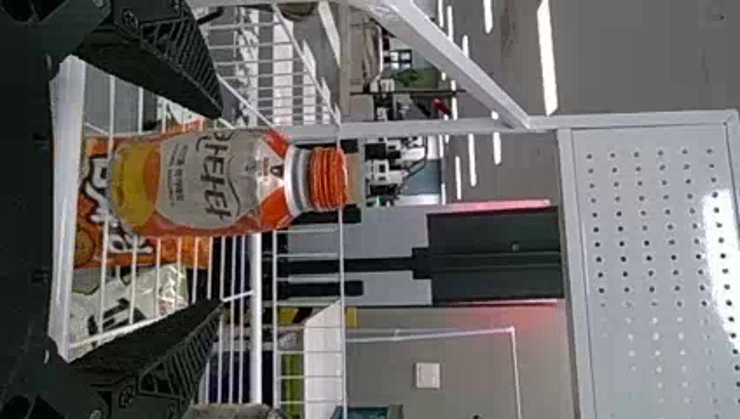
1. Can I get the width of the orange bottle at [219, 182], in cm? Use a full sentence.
A grasp on the orange bottle at [219, 182] requires a jaw opening of about 5.7 cm.
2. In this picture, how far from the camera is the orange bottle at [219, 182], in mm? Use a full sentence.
The orange bottle at [219, 182] sits 198 mm from the camera.
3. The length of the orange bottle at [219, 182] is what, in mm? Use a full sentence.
Judging from the image, the orange bottle at [219, 182] is about 127 mm long.
